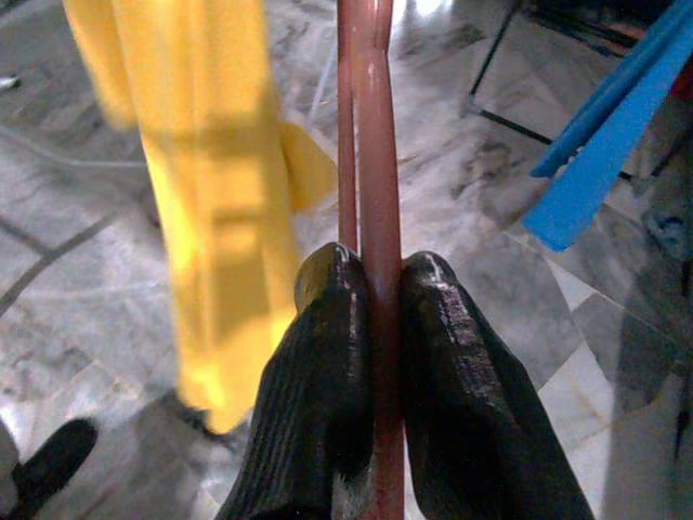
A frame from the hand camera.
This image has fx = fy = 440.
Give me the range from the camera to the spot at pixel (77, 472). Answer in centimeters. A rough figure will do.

69 cm

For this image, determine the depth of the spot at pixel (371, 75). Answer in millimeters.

104 mm

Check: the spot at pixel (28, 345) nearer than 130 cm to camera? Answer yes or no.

Yes

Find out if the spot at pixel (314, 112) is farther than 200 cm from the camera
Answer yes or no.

No

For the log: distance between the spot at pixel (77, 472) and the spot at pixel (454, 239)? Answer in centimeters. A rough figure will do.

83 cm

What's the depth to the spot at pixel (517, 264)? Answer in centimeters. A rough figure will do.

98 cm

